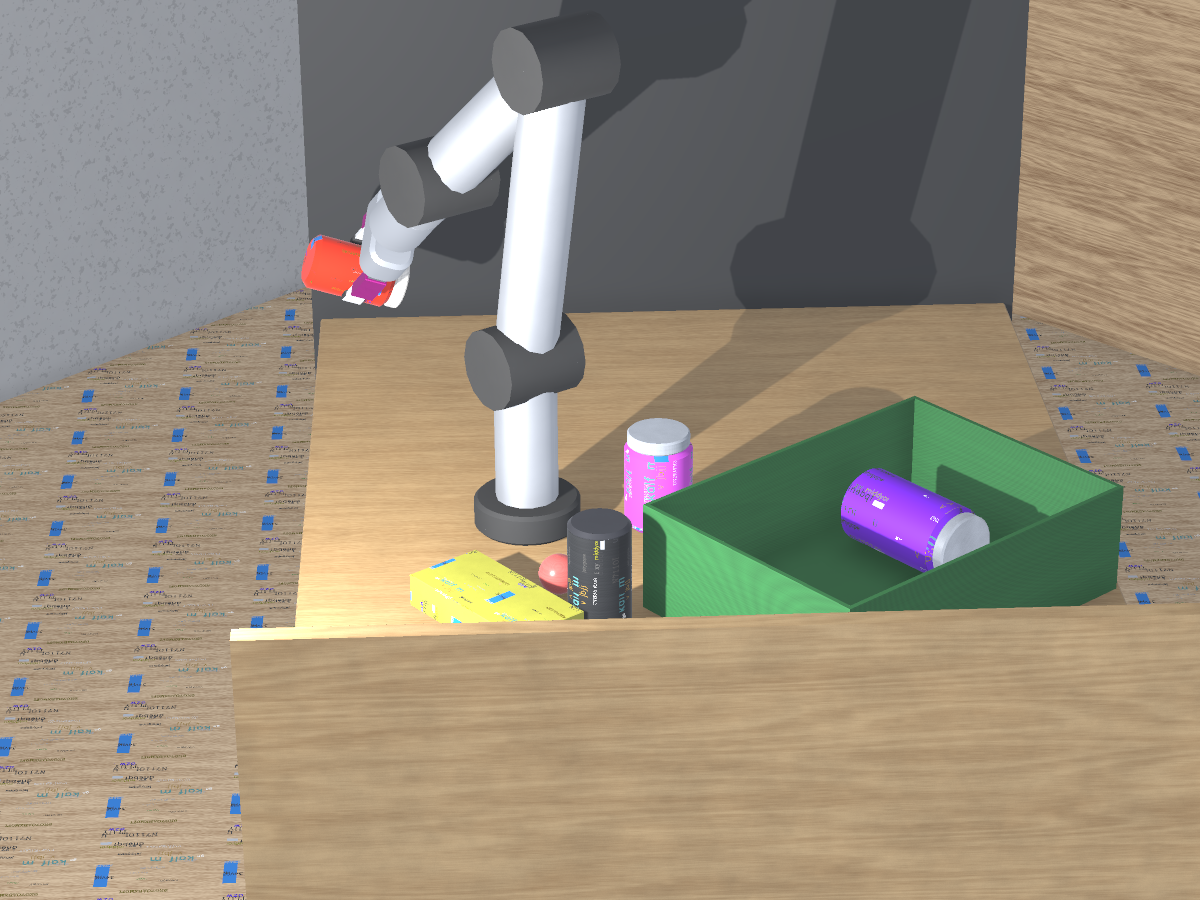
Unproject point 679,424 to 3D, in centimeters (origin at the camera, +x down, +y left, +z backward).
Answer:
(-2.8, -8.6, -345.5)

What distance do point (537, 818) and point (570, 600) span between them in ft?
2.033

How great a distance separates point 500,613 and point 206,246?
3.146 meters

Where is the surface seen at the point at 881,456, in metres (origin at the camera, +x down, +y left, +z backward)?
(0.007, -0.309, -3.486)

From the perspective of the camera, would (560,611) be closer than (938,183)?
Yes

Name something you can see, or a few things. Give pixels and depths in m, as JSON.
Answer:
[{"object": "jar", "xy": [909, 521], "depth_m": 3.336}, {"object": "can", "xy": [600, 563], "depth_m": 3.208}]

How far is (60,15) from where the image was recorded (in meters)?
5.813

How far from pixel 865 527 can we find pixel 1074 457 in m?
2.433

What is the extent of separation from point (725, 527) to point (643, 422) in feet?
0.582

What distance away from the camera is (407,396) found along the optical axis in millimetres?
3789

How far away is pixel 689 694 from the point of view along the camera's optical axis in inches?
102.49

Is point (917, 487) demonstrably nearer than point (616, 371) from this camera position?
Yes

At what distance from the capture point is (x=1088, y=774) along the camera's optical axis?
265.4 cm

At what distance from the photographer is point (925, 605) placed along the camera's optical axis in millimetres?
3135

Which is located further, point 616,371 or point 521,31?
point 616,371

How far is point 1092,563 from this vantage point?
10.830 ft

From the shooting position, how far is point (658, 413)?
3742 millimetres

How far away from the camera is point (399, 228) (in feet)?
11.327
